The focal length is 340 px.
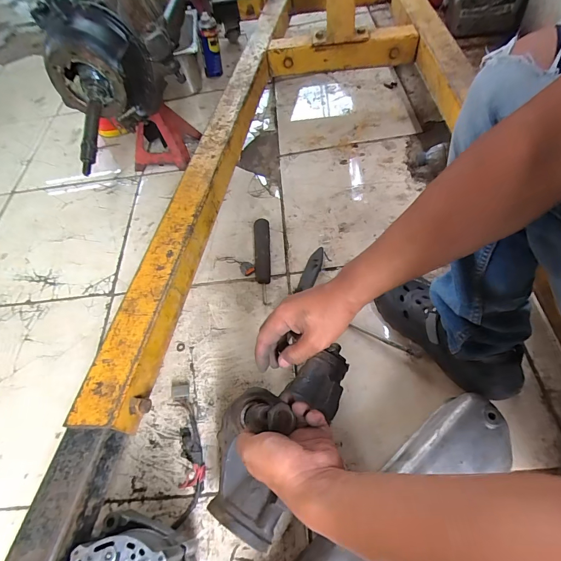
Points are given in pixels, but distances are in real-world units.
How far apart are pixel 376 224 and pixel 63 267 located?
2.399 feet

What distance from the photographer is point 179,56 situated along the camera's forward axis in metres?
1.004

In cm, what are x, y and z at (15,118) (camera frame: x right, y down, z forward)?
(-86.3, -52.9, 110.8)

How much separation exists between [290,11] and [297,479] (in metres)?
1.229

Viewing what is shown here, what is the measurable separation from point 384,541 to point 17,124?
4.739ft

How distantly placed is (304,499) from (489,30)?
50.76 inches

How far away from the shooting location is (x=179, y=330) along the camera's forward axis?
696 millimetres

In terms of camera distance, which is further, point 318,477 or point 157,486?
point 157,486

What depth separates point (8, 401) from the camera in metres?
0.634

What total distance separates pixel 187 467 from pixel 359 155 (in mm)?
798

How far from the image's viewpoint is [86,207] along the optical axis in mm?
892

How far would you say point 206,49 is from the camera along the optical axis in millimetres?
1089

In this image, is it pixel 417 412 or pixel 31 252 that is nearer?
pixel 417 412

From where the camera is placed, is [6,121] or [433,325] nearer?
[433,325]

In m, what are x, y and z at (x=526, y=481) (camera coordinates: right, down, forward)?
(0.150, 0.123, 0.207)

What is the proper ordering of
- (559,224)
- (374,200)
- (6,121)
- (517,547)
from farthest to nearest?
(6,121) → (374,200) → (559,224) → (517,547)

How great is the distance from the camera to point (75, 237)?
33.10 inches

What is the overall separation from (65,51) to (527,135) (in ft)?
2.343

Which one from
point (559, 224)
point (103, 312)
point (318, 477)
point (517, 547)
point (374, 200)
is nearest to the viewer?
point (517, 547)

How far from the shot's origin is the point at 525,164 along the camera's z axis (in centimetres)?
26.9

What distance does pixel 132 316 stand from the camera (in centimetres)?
53.2

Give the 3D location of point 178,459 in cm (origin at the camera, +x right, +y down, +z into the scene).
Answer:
(-16.9, 29.7, 56.3)

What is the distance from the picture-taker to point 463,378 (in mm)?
539
